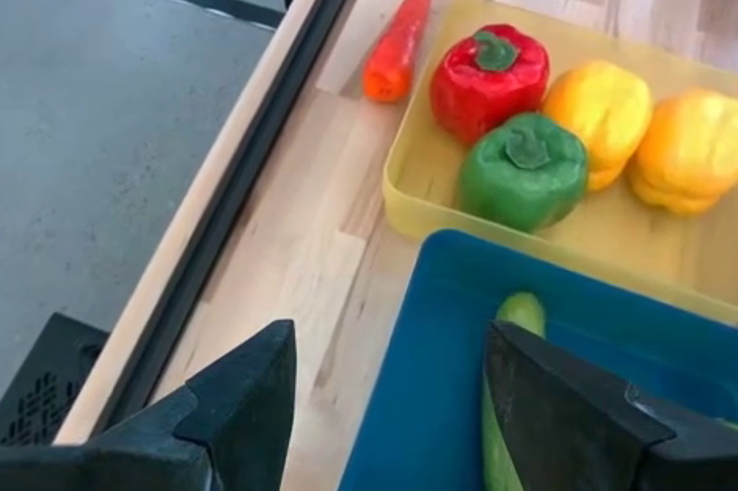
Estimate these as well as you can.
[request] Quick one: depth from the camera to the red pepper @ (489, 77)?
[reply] 355mm.
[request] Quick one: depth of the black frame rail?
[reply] 376mm.
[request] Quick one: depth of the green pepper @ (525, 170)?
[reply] 326mm.
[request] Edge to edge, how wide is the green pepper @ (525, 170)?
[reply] 77mm.
